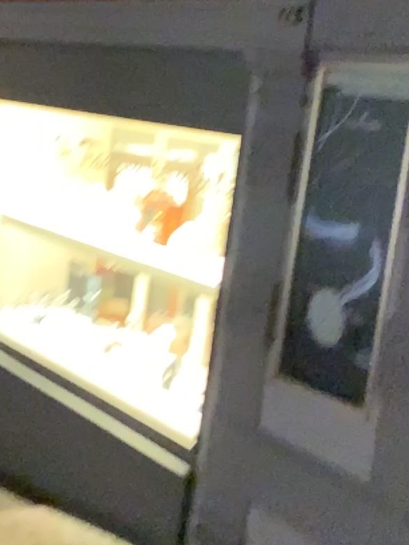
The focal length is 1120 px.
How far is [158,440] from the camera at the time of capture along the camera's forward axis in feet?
16.0

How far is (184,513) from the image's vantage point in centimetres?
428

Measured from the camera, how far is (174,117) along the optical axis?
4.64m

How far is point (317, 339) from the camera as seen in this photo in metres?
3.84

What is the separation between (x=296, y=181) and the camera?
12.8 feet

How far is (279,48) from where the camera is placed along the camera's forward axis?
4.06 meters

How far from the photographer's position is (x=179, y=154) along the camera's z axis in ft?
14.9

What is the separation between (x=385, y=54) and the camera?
3558 millimetres
